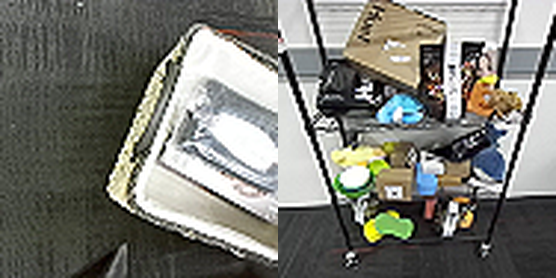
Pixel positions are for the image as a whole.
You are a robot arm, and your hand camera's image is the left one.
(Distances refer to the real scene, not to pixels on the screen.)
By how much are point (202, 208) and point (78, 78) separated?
34.0 cm

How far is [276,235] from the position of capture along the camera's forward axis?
0.508 m

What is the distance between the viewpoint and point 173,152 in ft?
1.507

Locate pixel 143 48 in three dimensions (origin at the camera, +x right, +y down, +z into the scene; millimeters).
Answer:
(10, -181, 537)

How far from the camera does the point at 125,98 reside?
51.6cm

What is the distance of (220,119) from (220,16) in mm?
266

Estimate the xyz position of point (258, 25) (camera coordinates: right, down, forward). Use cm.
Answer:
(28.3, -26.9, 61.2)

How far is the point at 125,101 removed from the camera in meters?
0.516

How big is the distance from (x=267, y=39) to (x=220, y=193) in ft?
1.298

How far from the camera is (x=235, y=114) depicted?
18.94 inches

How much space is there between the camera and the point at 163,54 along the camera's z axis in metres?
0.546

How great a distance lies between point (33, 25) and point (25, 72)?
9.0 cm

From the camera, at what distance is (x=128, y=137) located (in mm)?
489

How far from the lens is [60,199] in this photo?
470 millimetres
